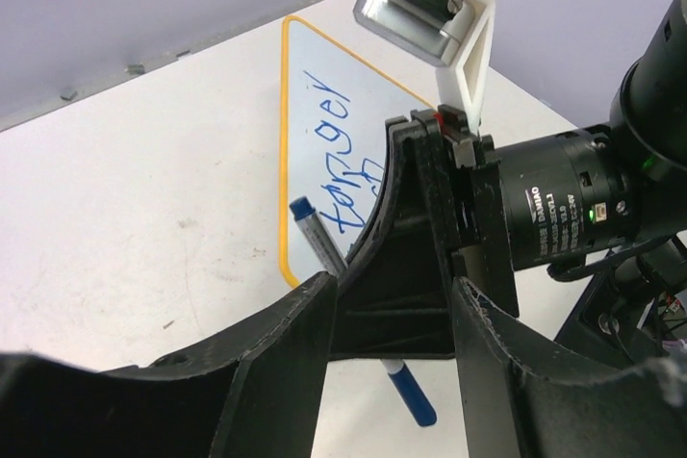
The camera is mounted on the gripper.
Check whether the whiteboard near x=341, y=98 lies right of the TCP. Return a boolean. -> False
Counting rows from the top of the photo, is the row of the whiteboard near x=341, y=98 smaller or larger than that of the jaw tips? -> Smaller.
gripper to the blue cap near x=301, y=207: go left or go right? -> Left.
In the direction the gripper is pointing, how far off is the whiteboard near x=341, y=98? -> About 35.3 cm.
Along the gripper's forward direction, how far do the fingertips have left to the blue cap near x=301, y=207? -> About 4.0 cm.
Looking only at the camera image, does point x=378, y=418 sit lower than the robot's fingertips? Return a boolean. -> True.
